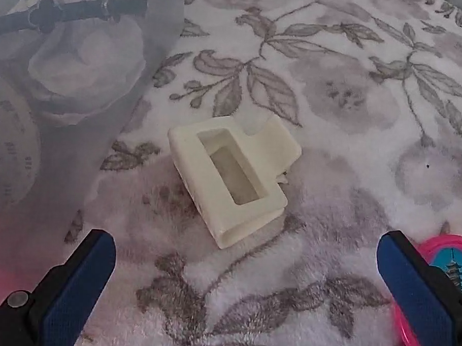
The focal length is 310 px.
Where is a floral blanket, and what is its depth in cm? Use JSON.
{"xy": [264, 345], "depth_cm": 10.9}
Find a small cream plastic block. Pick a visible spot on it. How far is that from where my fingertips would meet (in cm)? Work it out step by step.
Where the fingertips would meet: at (243, 224), depth ≈ 13.1 cm
Small cream plastic block: at (230, 171), depth ≈ 13.4 cm
Ahead = object depth - fingertip depth = 13.4 - 13.1 = 0.3 cm
Right of the fingertips ≈ -0.6 cm
Down from the fingertips ≈ -2.2 cm
Distance = √(ahead² + right² + down²) = √(0.3² + (-0.6)² + (-2.2)²) = 2.3 cm
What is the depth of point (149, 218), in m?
0.137
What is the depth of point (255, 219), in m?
0.132
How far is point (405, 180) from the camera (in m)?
0.157
